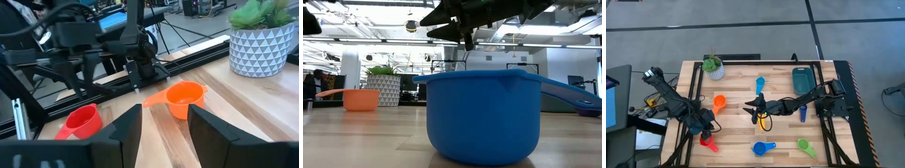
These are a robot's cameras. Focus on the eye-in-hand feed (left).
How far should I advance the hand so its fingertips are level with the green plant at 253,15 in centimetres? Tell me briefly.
Around 28.6 cm to go.
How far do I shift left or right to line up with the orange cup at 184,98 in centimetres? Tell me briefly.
Around 7.0 cm right.
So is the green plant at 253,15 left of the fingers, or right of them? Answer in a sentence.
Pretty sure it's right.
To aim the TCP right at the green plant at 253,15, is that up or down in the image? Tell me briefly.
Looks like up.
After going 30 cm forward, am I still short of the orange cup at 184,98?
no
